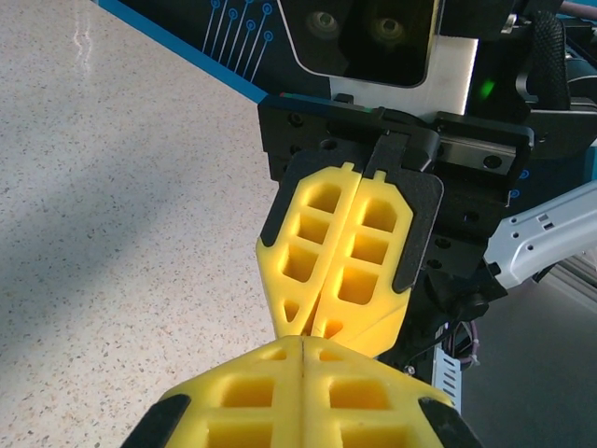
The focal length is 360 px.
- nearer the camera, the spot at pixel x=288, y=170 or the spot at pixel x=11, y=128: the spot at pixel x=288, y=170
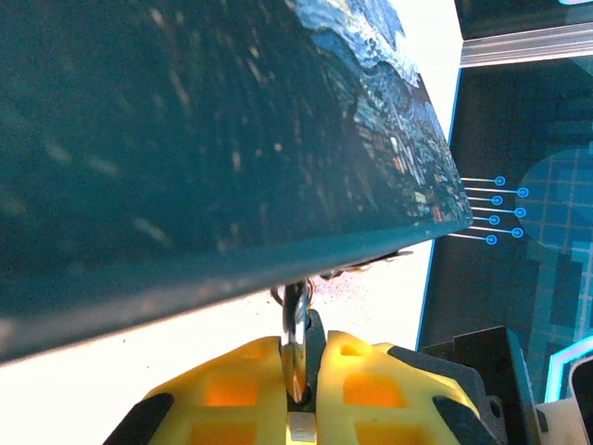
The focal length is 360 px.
- nearer the camera, the spot at pixel x=388, y=187 or the spot at pixel x=465, y=264: the spot at pixel x=388, y=187
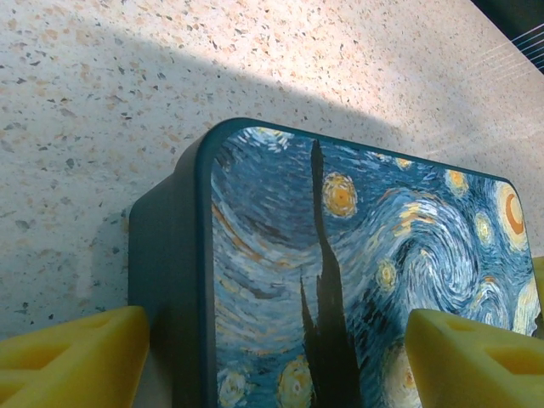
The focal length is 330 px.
- nearer the camera, the spot at pixel x=439, y=388 or the spot at pixel x=422, y=106: the spot at pixel x=439, y=388
